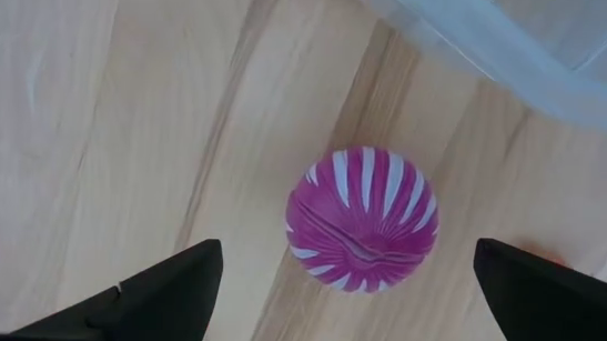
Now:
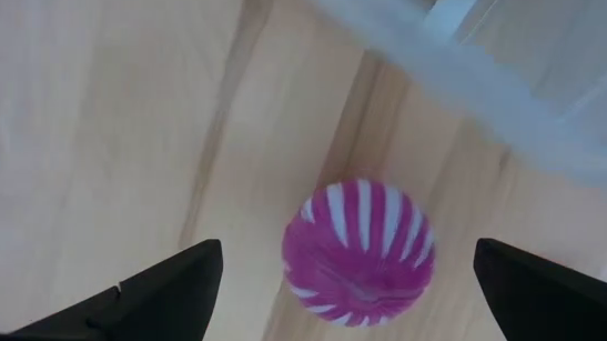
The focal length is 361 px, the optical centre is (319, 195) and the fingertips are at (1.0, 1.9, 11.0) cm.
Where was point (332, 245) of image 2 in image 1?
[335, 206]
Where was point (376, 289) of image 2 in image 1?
[377, 251]
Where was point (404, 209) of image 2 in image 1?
[407, 175]
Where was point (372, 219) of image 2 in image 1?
[374, 182]
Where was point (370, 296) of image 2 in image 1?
[370, 257]
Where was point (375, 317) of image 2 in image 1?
[375, 280]
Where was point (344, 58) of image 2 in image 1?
[356, 29]
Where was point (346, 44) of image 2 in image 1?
[357, 21]
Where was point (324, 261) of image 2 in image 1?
[326, 221]
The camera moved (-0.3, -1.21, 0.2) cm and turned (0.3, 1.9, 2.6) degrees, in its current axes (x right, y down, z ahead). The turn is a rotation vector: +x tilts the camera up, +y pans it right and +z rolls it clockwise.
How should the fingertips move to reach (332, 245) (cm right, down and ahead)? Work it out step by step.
In image 1: (335, 206)
Lens distortion: small
Without the rotation = (335, 206) rotated by (-0.3, -1.9, -2.6) degrees = (324, 207)
Parallax in y = 207 - 245 = -38 px
Pixels from centre = 207 - 195 = 12 px
Depth = (focal length * move down - pixels from centre * move ahead) / parallax = (361 * (-1.21) - 12 * 0.2) / (-38) = (-436.81 - 2.4) / (-38) = -439.21 / (-38) = 11.6 cm
Right of the camera = (x - centre x) * depth / focal length = (332 - 319) * 11.6 / 361 = 0.4 cm
Down from the camera = (y - centre y) * depth / focal length = (245 - 195) * 11.6 / 361 = 1.6 cm
Offset = (right, down, depth) - fingertips = (0.4, 1.6, 11.6) - (1.0, 1.9, 11.0) = (-0.6, -0.3, 0.6) cm
If I closed now, would that point be between the fingertips? maybe
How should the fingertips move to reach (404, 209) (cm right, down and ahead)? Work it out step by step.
In image 1: (407, 175)
Lens distortion: small
Without the rotation = (407, 175) rotated by (-0.3, -1.9, -2.6) degrees = (393, 173)
Parallax in y = 173 - 209 = -36 px
Pixels from centre = 173 - 195 = -22 px
Depth = (focal length * move down - pixels from centre * move ahead) / parallax = (361 * (-1.21) - (-22) * 0.2) / (-36) = (-436.81 - (-4.4)) / (-36) = -432.41 / (-36) = 12.0 cm
Right of the camera = (x - centre x) * depth / focal length = (404 - 319) * 12.0 / 361 = 2.8 cm
Down from the camera = (y - centre y) * depth / focal length = (209 - 195) * 12.0 / 361 = 0.5 cm
Offset = (right, down, depth) - fingertips = (2.8, 0.5, 12.0) - (1.0, 1.9, 11.0) = (1.8, -1.4, 1.0) cm
If I closed now, would that point be between the fingertips? maybe
